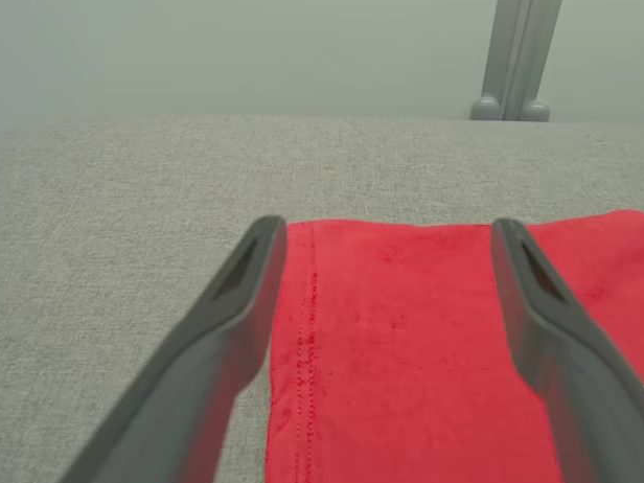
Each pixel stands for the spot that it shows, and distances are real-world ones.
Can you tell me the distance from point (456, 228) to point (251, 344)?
212mm

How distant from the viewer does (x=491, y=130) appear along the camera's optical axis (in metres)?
0.392

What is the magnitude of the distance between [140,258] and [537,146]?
0.279 m

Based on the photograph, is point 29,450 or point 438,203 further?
point 438,203

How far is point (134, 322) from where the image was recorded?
251 millimetres

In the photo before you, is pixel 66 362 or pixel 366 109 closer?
pixel 66 362

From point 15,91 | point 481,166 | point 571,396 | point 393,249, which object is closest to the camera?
point 571,396

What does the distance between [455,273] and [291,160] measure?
14.9cm

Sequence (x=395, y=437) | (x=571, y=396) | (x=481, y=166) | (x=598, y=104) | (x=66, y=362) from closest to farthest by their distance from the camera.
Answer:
(x=571, y=396) < (x=395, y=437) < (x=66, y=362) < (x=481, y=166) < (x=598, y=104)

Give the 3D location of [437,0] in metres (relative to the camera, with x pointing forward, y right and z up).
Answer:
(0.608, 0.145, 0.302)

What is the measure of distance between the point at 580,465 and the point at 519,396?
6.02 inches

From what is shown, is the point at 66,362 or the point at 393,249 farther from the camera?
the point at 393,249

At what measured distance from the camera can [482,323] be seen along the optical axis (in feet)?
0.761

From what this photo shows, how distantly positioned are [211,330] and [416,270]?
0.189 m

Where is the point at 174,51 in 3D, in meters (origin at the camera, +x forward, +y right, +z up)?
(0.678, -0.193, 0.251)

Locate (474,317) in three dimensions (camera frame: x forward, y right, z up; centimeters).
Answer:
(23.4, 7.1, -3.5)

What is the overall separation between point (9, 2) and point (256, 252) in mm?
731

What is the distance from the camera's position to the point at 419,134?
0.388 m

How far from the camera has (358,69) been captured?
677mm

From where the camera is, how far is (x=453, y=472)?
0.617 ft

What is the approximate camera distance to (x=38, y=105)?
742mm

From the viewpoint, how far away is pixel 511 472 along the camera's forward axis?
18.7 cm

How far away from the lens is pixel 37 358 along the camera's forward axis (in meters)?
0.242
